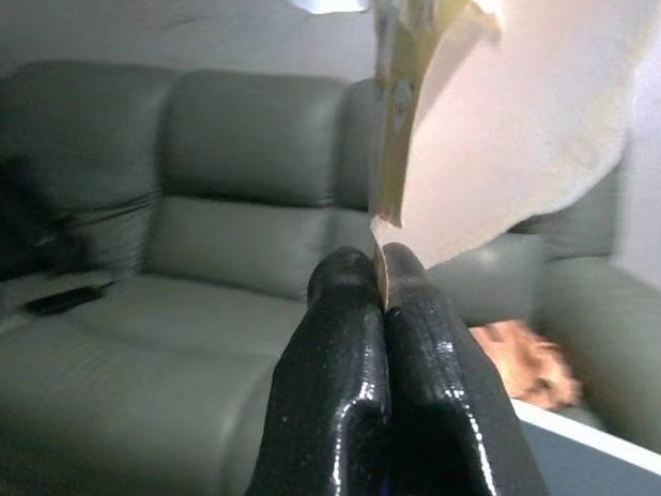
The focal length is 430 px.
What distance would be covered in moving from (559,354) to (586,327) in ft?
0.238

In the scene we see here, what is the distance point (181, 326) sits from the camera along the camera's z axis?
914 millimetres

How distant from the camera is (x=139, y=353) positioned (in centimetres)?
82.3

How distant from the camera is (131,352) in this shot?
2.706 feet

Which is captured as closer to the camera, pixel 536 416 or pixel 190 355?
pixel 536 416

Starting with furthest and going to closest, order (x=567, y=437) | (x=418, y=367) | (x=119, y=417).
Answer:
1. (x=119, y=417)
2. (x=567, y=437)
3. (x=418, y=367)

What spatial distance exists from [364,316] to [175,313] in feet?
3.182

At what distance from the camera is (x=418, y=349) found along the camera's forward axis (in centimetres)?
6.1

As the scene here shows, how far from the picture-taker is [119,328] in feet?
2.942

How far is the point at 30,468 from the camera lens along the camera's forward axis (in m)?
0.805

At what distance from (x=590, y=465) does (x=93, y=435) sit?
753mm

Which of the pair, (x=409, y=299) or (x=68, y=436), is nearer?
(x=409, y=299)

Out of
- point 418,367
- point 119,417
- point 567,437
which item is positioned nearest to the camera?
point 418,367

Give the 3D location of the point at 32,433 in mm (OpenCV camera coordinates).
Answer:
(-531, 330, 785)

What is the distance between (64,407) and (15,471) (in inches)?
6.87

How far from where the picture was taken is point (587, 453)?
1.235 ft

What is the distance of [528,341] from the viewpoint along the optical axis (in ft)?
2.762

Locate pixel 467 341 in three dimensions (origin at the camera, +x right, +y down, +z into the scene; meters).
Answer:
(0.020, 0.014, 0.065)

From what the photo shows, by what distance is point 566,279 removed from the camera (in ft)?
3.074

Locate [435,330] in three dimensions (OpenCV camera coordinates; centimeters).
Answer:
(1.5, 1.2, 6.4)

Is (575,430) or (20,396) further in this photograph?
(20,396)

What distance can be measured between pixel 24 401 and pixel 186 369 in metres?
0.293

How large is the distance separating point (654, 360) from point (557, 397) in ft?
0.561
